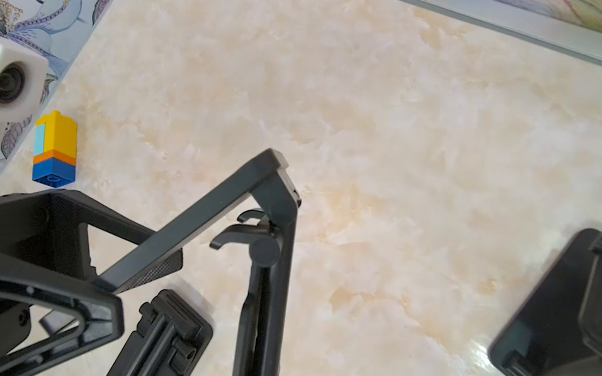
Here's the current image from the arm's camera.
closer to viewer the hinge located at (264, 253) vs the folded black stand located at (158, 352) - the hinge
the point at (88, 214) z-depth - 0.20 metres
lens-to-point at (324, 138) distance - 0.36 metres
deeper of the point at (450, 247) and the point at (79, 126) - the point at (79, 126)
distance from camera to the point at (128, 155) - 0.43 metres
